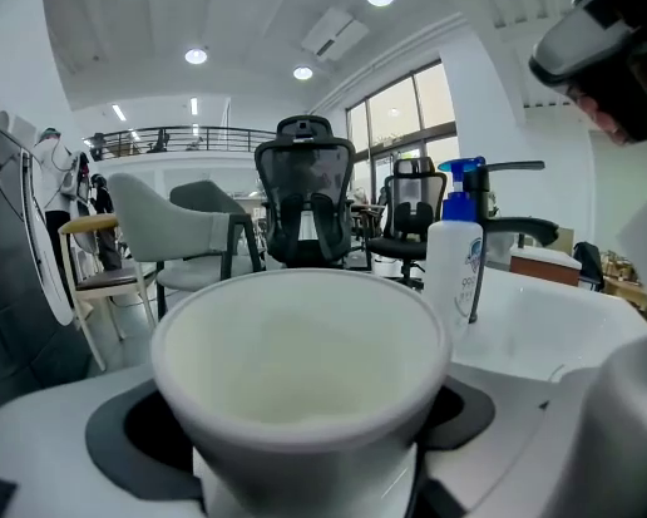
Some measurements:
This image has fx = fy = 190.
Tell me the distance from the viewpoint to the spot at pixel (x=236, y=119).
roughly 4497 mm
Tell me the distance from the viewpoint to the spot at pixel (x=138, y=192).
roughly 342 mm
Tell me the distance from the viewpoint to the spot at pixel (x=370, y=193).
roughly 5147 mm
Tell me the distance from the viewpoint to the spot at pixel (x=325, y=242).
roughly 1011 mm
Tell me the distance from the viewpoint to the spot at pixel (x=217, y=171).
roughly 4657 mm
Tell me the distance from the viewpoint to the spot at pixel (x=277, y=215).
roughly 1034 mm
